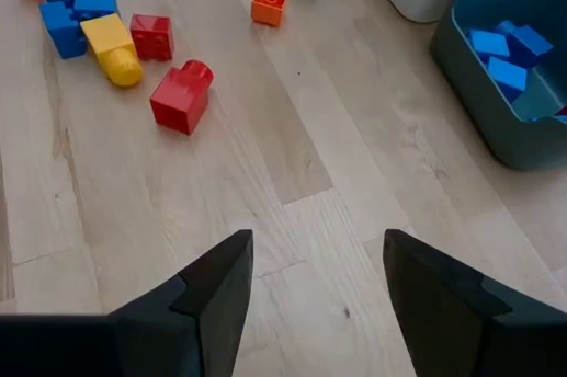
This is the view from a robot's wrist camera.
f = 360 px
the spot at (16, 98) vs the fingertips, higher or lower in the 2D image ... higher
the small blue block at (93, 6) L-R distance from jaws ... 17.8 cm left
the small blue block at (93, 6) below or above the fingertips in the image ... above
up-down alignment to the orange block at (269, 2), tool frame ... 10.0 cm up
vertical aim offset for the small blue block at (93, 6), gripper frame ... 9.2 cm up
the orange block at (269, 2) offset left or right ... 2.8 cm left
